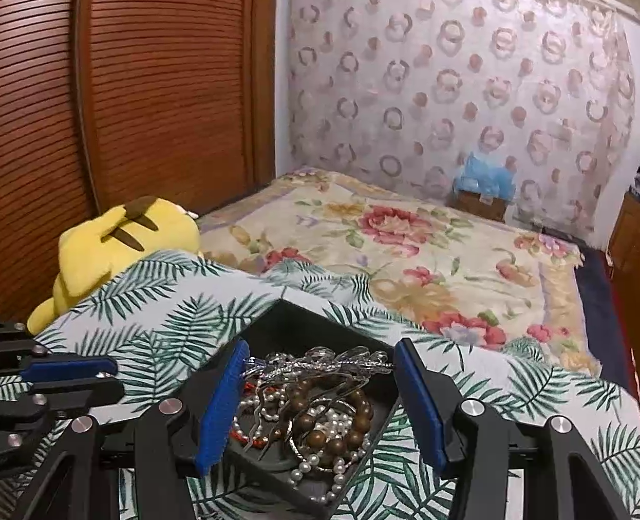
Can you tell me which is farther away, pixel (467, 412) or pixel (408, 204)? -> Pixel (408, 204)
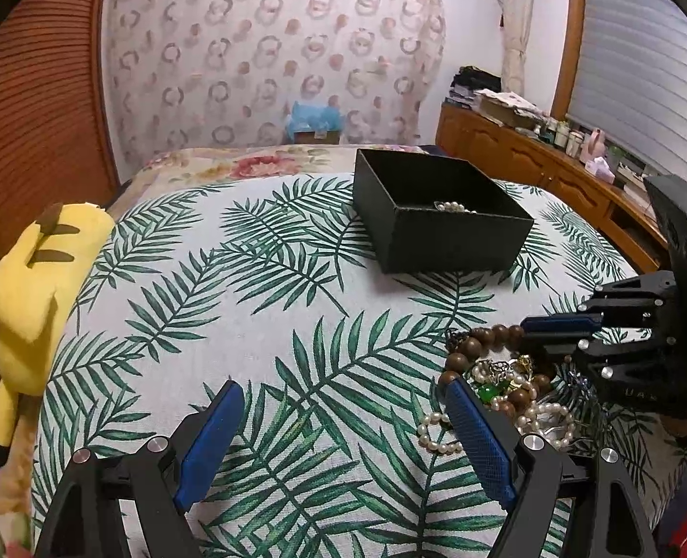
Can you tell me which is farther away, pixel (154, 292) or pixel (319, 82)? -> Pixel (319, 82)
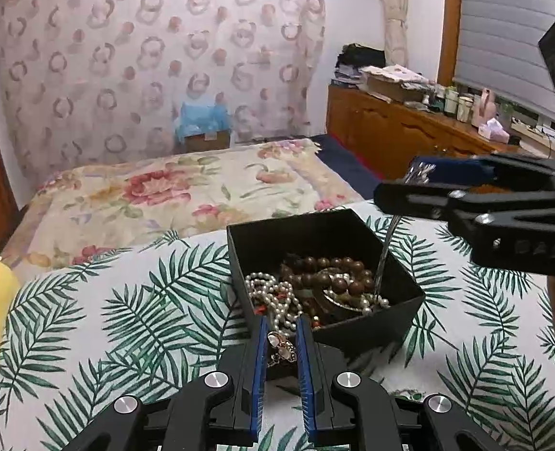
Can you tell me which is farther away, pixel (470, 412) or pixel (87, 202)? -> Pixel (87, 202)
